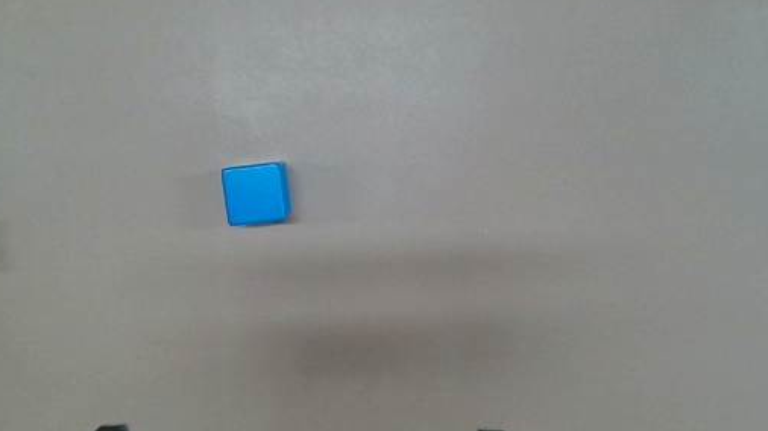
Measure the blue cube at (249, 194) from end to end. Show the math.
Real size ≈ 5.5 cm
Edge pixels: (225, 198), (288, 190)
Size in pixels = √((288 − 225)² + (198 − 190)²) = 64 px
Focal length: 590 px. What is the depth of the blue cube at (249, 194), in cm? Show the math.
Distance = focal length × real size ÷ size in pixels = 590 × 5.5 ÷ 64 = 50.7 cm
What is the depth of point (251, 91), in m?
0.536
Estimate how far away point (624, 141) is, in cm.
53.8
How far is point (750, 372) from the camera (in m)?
0.567
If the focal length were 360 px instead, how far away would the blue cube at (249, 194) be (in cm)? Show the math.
Distance = focal length × real size ÷ size in pixels = 360 × 5.5 ÷ 64 = 30.9 cm
